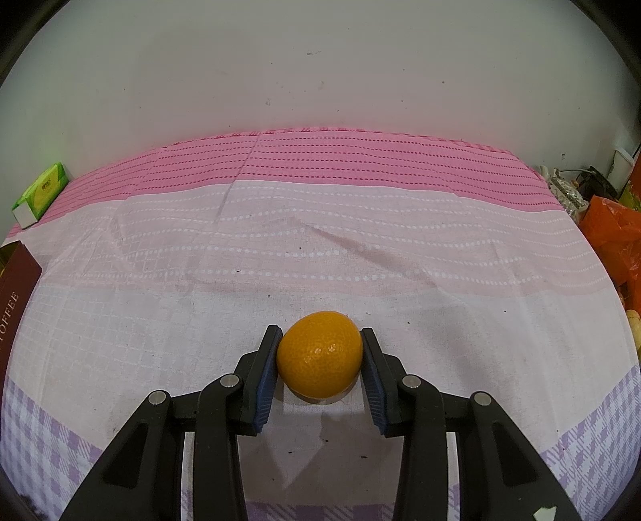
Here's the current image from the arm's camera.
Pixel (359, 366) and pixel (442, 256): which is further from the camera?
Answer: pixel (442, 256)
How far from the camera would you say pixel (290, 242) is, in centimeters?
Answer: approximately 17.0 cm
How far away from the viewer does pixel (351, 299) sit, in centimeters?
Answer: approximately 14.2 cm
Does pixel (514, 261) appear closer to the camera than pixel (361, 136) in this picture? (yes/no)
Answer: yes
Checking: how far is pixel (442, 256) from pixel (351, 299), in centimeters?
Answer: approximately 8.1 cm
